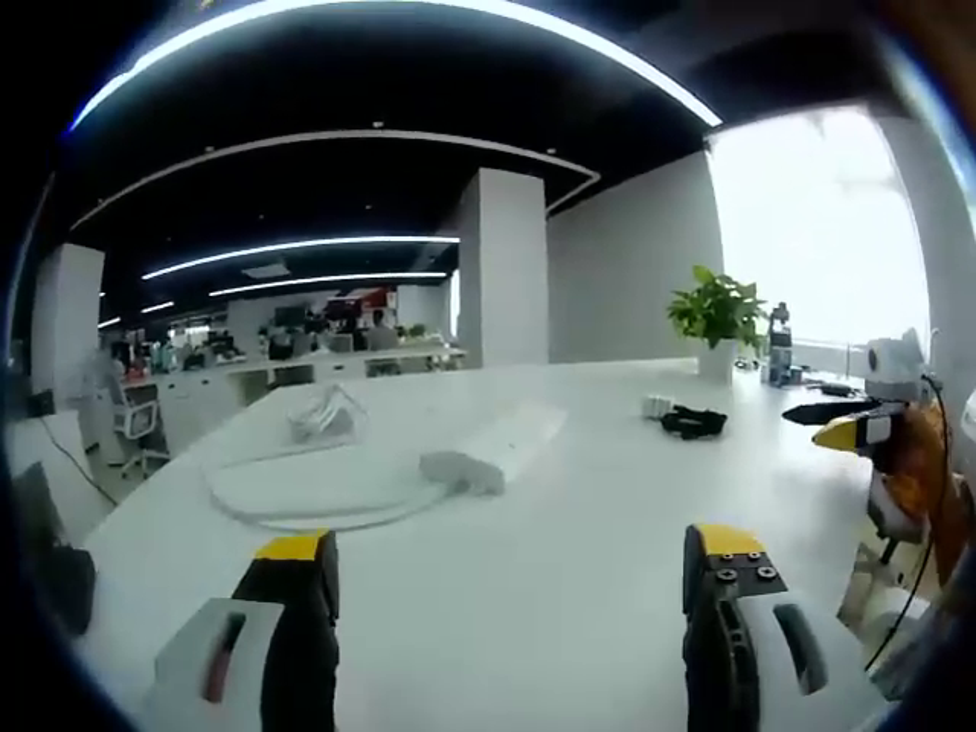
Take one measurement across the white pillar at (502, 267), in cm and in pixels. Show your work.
Actual span ≈ 98.3 cm
Endpoints: (460, 268), (547, 266)
Span in the image = √((547 - 460)² + (268 - 266)²) = 87 px
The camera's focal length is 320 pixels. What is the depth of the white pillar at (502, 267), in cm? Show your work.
Depth = focal length × actual span / span in the image = 320 × 98.3 / 87 = 361.6 cm
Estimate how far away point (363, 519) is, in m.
0.210
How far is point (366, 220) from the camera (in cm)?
405.0
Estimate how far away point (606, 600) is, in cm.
13.1
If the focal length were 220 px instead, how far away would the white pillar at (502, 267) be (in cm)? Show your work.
Depth = focal length × actual span / span in the image = 220 × 98.3 / 87 = 248.6 cm
